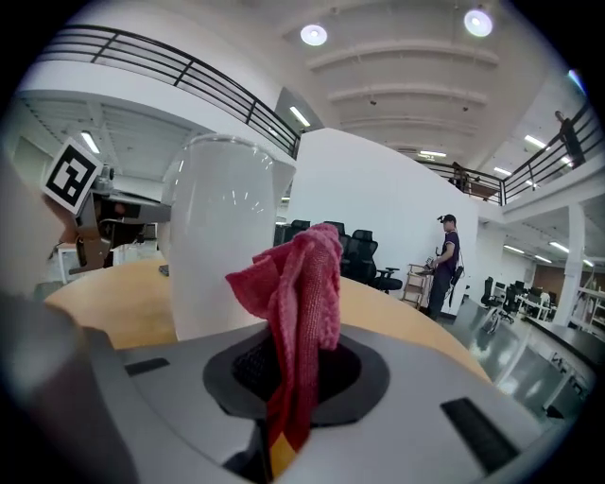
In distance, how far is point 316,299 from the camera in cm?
9.6

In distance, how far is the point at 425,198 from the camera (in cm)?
208.6

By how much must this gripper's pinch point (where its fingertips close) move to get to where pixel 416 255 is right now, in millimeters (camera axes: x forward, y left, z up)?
(2112, -2135, -116)

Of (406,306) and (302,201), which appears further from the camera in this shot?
(302,201)

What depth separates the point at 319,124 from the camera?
4296mm

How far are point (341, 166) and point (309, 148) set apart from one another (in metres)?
1.069

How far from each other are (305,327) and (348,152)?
3.588m

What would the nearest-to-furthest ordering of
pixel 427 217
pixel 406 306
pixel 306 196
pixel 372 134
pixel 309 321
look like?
pixel 309 321, pixel 406 306, pixel 427 217, pixel 306 196, pixel 372 134

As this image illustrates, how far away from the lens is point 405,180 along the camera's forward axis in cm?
225.5

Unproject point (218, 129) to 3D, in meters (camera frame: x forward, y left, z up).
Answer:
(1.797, 1.374, 1.970)

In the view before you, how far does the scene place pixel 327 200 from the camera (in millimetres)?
3074

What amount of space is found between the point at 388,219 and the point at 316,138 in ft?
8.795

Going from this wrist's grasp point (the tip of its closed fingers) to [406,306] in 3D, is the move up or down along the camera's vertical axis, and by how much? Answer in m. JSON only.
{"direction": "down", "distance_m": 0.155}

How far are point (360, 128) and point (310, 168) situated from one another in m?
4.725

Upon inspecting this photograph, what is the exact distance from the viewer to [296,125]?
16.013ft

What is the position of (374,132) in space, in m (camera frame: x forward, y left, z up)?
(5.208, -3.451, 5.324)

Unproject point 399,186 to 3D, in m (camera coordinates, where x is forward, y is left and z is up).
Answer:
(2.323, -1.896, 1.155)

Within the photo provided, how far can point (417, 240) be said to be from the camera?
221.1 cm

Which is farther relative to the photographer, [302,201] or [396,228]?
[302,201]

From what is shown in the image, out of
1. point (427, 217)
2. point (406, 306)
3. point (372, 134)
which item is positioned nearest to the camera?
point (406, 306)

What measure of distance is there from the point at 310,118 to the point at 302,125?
0.828 metres

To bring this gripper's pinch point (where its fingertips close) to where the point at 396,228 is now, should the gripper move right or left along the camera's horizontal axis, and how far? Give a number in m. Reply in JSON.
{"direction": "right", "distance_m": 1.814}

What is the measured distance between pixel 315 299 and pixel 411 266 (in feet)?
9.432

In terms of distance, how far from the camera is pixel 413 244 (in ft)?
7.371

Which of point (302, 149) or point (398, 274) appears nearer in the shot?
point (398, 274)

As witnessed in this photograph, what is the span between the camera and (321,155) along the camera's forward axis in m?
3.081

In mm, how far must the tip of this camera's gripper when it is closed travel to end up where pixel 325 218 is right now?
3129
